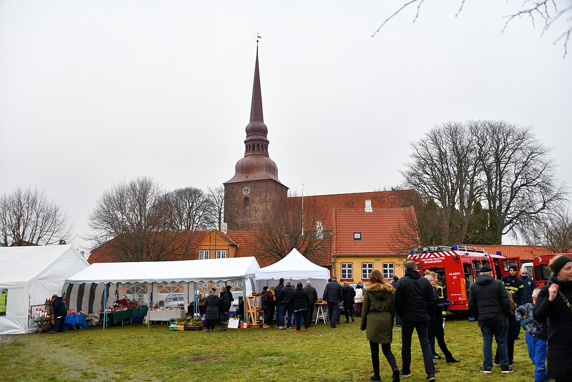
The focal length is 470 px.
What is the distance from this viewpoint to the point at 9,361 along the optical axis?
33.3 ft

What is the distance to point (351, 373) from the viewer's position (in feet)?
25.1

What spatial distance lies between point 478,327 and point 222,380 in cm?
863

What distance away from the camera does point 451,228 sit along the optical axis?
27.9 metres

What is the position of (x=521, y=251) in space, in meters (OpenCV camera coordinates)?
(16.78, 4.33, 33.34)

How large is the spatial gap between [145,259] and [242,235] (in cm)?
1078

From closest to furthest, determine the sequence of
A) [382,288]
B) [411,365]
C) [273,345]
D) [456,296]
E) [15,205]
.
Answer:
[382,288] < [411,365] < [273,345] < [456,296] < [15,205]

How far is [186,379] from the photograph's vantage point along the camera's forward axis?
769 centimetres

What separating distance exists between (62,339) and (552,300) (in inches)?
553

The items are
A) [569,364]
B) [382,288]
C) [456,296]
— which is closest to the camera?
[569,364]

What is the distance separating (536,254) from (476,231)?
4315 mm

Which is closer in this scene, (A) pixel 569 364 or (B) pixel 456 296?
(A) pixel 569 364

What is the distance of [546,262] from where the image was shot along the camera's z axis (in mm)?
18328

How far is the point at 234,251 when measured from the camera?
3978 cm

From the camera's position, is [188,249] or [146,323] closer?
[146,323]

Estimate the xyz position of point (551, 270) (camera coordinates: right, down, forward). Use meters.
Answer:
(2.36, 0.70, 4.14)

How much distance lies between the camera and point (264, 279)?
1798 centimetres

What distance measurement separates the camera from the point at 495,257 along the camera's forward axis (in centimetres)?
1873

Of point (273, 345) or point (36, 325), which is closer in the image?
point (273, 345)

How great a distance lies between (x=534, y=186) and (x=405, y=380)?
3047 cm

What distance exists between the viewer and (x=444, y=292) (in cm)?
1359

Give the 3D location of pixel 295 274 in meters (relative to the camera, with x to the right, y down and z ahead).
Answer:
(0.36, 3.19, 17.91)

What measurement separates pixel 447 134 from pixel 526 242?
30.5 ft
